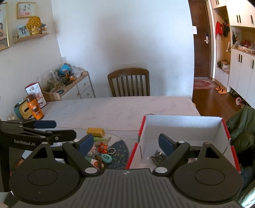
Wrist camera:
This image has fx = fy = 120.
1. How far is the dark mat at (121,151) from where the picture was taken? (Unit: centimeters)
Depth: 40.5 centimeters.
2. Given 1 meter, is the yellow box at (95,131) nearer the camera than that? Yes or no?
yes
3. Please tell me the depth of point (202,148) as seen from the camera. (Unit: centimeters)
Somewhere near 7.2 centimeters.
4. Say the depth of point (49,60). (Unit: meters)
1.113 meters or so.
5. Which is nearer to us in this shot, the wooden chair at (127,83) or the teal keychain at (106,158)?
Going with the teal keychain.
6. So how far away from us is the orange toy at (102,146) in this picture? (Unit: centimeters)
41.1 centimeters or so.
